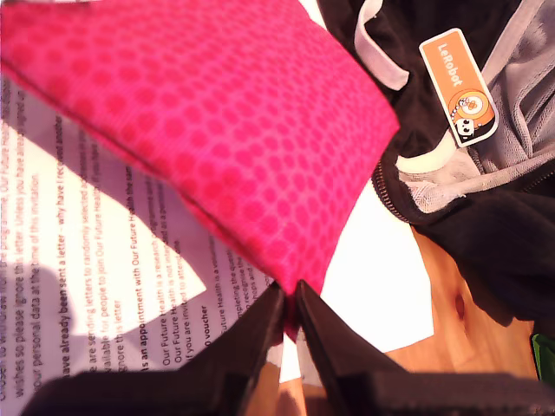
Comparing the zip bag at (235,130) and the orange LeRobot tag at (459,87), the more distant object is the orange LeRobot tag.
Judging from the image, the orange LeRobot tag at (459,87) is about 10 centimetres long.
